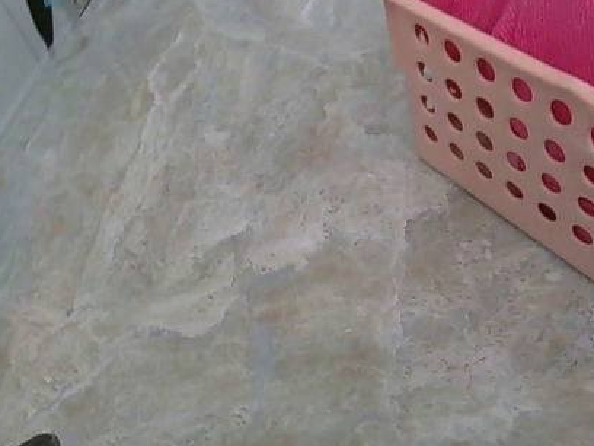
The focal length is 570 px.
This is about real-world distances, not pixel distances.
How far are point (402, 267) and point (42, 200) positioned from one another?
0.18 metres

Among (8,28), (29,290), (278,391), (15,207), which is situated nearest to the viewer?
(278,391)

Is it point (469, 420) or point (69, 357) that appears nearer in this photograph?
point (469, 420)

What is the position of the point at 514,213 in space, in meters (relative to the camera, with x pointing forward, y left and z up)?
(0.217, -0.084, 0.004)

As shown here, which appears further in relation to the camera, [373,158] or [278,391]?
[373,158]

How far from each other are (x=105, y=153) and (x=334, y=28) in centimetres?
14.7

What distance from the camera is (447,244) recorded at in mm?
226

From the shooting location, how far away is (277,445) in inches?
7.41

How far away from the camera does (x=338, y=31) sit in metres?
0.34

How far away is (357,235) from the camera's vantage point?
0.24 metres

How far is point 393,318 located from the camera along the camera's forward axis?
21.0 cm

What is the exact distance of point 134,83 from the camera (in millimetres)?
344

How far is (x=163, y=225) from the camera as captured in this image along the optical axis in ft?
0.87

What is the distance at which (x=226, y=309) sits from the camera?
0.23m

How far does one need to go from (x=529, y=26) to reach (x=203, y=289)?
6.04 inches

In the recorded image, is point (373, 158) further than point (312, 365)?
Yes

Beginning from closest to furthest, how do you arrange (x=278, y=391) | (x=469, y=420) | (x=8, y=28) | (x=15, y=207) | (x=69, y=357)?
(x=469, y=420) < (x=278, y=391) < (x=69, y=357) < (x=15, y=207) < (x=8, y=28)

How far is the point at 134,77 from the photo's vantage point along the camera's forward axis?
348mm

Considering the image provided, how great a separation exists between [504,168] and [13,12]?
1.266 ft

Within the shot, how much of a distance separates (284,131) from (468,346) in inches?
5.70

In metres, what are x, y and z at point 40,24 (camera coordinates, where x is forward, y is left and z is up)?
(0.463, 0.197, 0.152)

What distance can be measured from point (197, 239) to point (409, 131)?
4.36 inches

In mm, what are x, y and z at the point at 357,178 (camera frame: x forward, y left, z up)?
(259, -28, 20)
